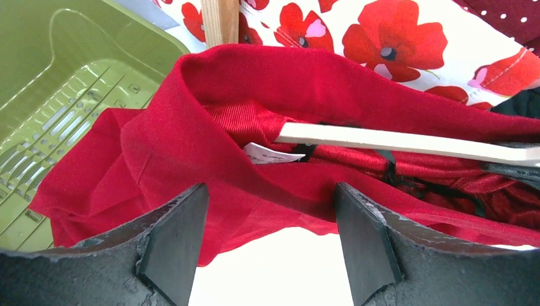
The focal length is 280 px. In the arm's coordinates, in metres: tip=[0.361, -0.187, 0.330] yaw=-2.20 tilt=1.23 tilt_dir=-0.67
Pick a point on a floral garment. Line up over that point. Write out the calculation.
Floral garment: pixel (419, 41)
Going straight down, the gripper lands at: (270, 188)
Gap right in the picture ≈ 0.083 m
Gap up in the picture ≈ 0.079 m
Picture right, in the arm's axes = (cos(yaw), sin(yaw)) = (cos(-2.20), sin(-2.20)) = (-0.589, -0.808)
Picture up, in the arm's axes = (-sin(yaw), cos(yaw)) = (0.808, -0.589)
Move = gap right × picture right + gap up × picture up = 0.083 × (-0.589, -0.808) + 0.079 × (0.808, -0.589) = (0.015, -0.114) m
Target = tip + move = (0.361, -0.187) + (0.015, -0.114) = (0.376, -0.301) m
Length of the move = √(0.015² + (-0.114)²) = 0.115 m
Lined up before the move (within 0.02 m)? 0.115 ≥ 0.02, so no
